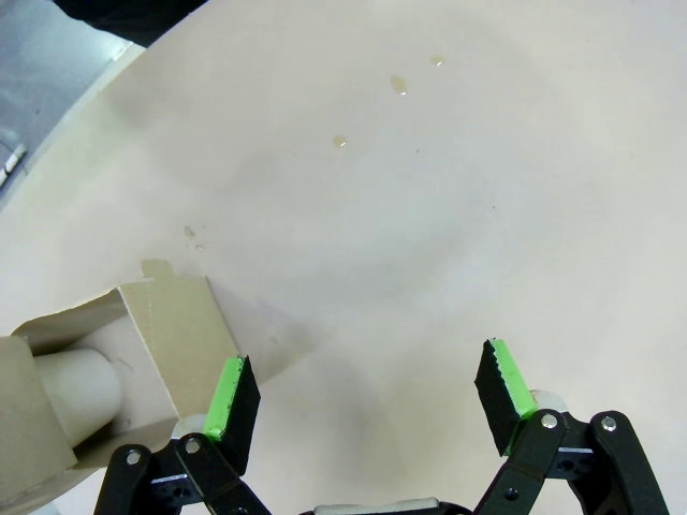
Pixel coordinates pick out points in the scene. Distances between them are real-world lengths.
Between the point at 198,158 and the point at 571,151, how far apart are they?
0.842ft

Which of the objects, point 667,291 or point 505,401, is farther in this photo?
point 667,291

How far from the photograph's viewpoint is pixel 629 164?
21.4 centimetres

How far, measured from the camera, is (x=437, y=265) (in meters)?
0.231

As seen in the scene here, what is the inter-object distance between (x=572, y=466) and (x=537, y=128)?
8.42 inches

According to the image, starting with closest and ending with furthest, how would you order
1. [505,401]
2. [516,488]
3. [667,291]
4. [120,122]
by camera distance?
[516,488]
[505,401]
[667,291]
[120,122]

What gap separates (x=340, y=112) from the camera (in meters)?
0.243

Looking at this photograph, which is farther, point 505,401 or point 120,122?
point 120,122

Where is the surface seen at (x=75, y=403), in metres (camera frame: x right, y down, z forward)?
(-0.175, 0.092, 0.201)

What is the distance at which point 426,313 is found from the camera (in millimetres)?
230

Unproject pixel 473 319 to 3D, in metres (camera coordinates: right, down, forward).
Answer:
(0.079, 0.034, 0.226)

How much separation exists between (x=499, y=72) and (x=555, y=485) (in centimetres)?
28.8

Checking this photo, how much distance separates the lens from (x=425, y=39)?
238 mm

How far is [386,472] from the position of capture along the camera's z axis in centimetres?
22.8

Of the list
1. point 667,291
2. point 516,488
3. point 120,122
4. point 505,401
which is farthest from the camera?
point 120,122

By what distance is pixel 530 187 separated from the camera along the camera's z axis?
0.736 feet

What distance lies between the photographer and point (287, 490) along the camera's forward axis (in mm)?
236

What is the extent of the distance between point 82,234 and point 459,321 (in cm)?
29.3

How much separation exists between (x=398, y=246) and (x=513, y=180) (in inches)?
3.35

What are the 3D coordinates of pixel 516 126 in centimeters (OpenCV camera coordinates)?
(11.4, -9.0, 22.7)

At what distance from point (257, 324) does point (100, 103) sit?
0.239 meters

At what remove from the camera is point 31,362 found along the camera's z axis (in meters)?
0.167
